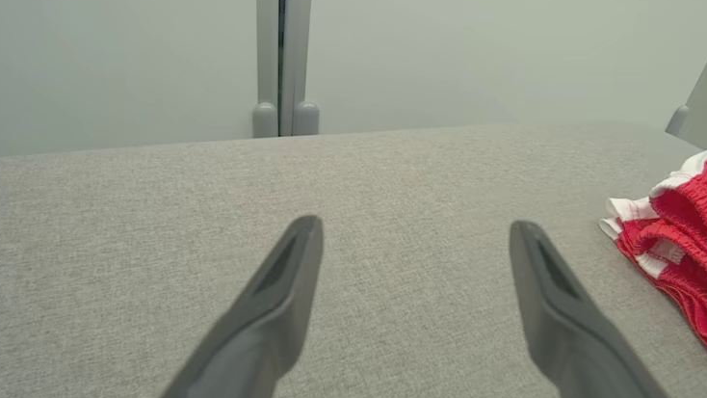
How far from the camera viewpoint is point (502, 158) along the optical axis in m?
0.422

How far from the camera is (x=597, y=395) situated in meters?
0.064

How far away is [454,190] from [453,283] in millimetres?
108

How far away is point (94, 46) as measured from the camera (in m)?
0.639

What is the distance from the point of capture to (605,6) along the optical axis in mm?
862

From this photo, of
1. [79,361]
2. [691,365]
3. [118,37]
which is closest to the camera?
[79,361]

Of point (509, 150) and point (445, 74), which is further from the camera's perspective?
point (445, 74)

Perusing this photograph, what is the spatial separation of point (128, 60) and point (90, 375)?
1.850 ft

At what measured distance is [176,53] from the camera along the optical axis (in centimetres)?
68.1

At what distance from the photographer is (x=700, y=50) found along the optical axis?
3.259 ft

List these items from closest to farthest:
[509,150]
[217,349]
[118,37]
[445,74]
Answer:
[217,349] < [509,150] < [118,37] < [445,74]

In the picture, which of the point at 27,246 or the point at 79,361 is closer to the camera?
the point at 79,361

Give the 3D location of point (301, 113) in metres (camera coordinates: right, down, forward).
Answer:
(-0.085, -0.143, 0.794)

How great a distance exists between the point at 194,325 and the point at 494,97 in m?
0.808

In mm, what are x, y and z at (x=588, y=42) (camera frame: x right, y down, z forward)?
(469, -314, 896)

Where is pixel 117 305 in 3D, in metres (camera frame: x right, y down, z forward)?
(-0.112, 0.051, 0.233)

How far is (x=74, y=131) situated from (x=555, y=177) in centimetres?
63.9

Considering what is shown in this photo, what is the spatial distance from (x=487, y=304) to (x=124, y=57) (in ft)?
1.991

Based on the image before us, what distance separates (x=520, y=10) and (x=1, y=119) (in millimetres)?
810

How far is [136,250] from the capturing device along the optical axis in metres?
0.267

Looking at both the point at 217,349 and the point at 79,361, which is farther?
the point at 79,361

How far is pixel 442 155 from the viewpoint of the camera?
1.373 ft

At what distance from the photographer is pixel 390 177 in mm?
367
